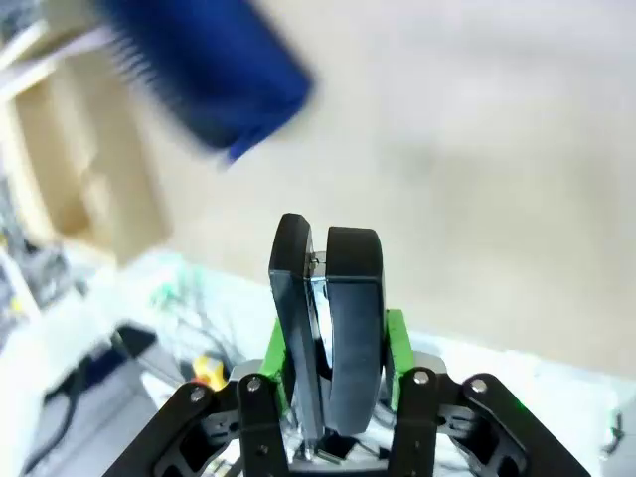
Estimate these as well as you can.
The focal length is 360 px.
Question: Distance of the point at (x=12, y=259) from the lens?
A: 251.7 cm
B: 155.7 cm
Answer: B

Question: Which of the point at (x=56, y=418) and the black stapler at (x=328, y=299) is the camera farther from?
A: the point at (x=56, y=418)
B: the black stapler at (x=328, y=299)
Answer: A

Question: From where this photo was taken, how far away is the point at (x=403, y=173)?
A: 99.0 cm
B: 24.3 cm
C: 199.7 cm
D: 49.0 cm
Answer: B

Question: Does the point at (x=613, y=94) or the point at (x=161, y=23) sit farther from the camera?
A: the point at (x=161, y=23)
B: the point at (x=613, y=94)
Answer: A

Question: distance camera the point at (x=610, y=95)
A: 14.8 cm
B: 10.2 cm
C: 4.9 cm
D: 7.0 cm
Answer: A

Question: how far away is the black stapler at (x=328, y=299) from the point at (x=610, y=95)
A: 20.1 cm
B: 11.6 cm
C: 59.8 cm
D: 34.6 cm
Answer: A

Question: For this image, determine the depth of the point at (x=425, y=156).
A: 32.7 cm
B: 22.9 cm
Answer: B

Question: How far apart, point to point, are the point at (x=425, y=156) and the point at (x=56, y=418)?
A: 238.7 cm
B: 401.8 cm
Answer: B

